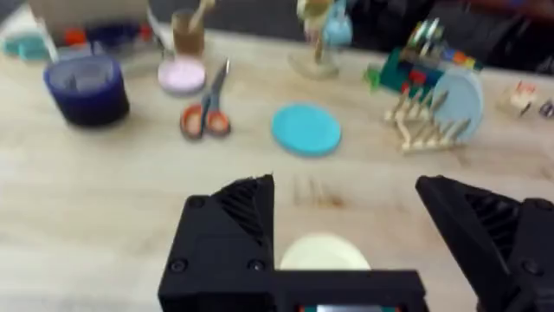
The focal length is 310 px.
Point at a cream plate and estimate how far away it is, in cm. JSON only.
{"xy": [323, 255], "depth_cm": 39.3}
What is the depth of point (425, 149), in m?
0.525
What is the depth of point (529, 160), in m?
0.549
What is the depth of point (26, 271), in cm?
33.9
